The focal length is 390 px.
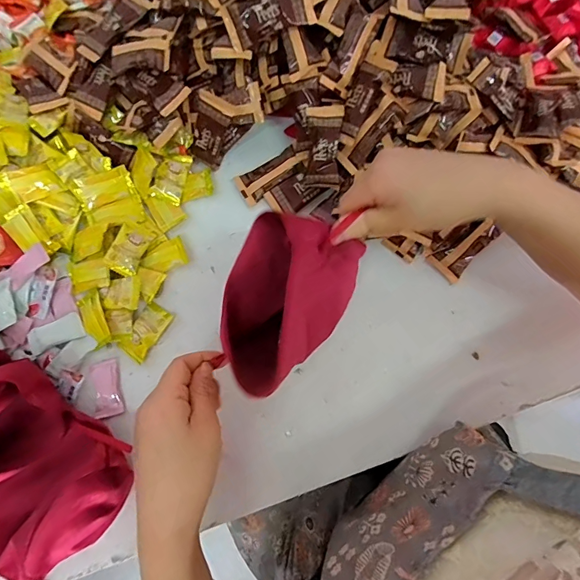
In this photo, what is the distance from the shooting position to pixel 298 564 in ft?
1.599

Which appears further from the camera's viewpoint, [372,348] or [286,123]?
[286,123]

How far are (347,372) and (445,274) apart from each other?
0.143m

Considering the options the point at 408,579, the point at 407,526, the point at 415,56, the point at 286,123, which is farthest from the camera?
the point at 286,123

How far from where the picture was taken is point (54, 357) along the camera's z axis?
39.2 cm

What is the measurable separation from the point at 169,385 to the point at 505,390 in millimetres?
311

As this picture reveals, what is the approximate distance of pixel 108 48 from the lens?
391 mm

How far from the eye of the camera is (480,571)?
224mm

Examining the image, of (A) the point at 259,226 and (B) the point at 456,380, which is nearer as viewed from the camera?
(A) the point at 259,226

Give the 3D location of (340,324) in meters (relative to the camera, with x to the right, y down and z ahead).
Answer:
(0.050, 0.035, 0.390)

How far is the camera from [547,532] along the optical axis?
0.222 meters

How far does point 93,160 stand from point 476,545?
473 millimetres

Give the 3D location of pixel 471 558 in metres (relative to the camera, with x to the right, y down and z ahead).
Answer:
(0.109, 0.161, 0.233)

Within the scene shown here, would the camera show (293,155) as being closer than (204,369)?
No

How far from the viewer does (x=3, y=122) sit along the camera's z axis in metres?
0.393

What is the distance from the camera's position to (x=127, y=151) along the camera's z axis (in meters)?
0.413

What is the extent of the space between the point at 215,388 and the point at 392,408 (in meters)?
0.178

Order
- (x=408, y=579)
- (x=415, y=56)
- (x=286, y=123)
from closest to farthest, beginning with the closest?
(x=408, y=579), (x=415, y=56), (x=286, y=123)

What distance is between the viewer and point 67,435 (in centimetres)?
34.6

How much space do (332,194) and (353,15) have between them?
6.41 inches

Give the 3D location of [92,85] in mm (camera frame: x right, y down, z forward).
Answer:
(-203, -210, 399)

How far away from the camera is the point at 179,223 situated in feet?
1.372

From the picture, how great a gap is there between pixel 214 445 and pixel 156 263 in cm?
21.0
